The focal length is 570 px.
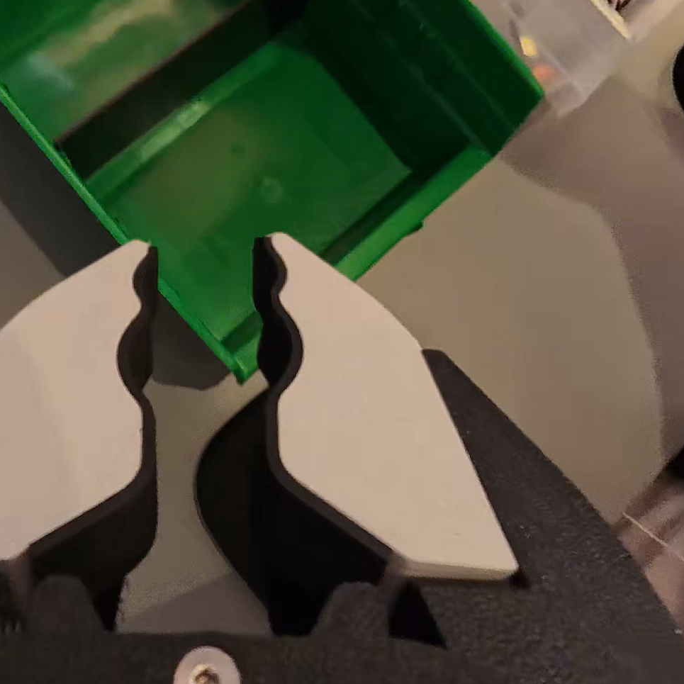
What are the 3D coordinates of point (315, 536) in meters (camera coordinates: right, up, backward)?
(-0.004, -0.023, -0.072)

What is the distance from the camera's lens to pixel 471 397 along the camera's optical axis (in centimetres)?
9.2

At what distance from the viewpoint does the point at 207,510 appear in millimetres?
328

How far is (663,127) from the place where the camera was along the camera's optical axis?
1.505 feet

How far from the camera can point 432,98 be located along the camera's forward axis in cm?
34.5

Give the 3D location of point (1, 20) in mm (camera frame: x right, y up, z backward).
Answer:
(-211, 202, -301)

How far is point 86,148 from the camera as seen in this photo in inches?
10.96

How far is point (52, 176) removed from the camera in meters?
0.312

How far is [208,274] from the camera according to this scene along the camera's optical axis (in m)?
0.343

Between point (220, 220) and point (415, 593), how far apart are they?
0.309m

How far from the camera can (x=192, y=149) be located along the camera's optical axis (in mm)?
342

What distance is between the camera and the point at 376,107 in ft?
1.256

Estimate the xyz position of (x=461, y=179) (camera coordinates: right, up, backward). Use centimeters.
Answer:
(6.5, 9.6, -34.5)
